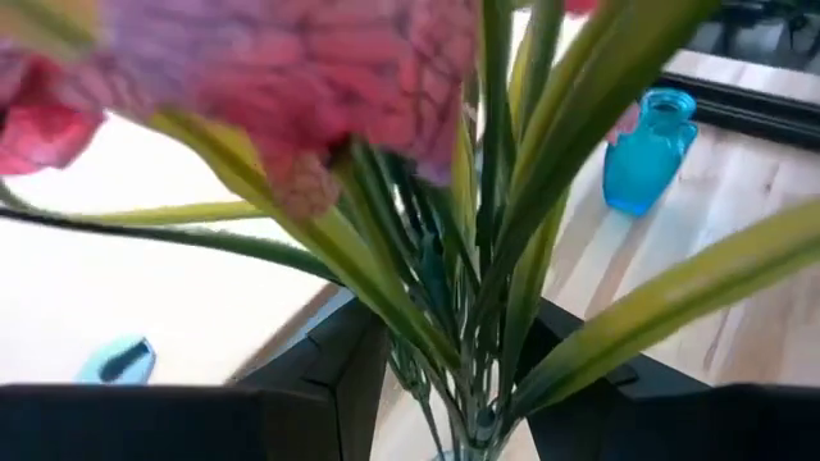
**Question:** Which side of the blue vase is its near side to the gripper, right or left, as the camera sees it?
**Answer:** Left.

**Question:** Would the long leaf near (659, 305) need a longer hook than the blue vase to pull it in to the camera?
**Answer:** No.

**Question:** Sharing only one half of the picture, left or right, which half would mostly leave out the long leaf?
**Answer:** Left.

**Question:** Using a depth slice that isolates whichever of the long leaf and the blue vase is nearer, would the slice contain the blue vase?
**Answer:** No.

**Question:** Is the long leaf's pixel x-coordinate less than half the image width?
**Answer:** No.

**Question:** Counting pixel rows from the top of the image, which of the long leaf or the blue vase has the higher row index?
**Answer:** The long leaf.

